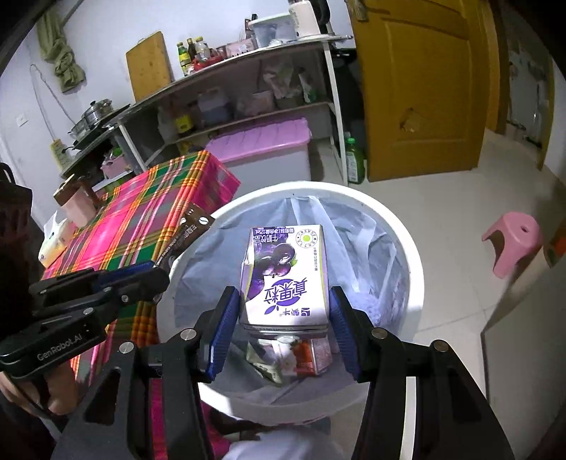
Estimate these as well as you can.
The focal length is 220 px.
the lidded storage box located at (268, 151) camera range - 84.6 centimeters
yellow door in view - yes
depth at the spot at pixel (391, 105) - 73.3 centimeters
nearer item, the spot at pixel (325, 188) vs the spot at pixel (450, 283) - the spot at pixel (325, 188)
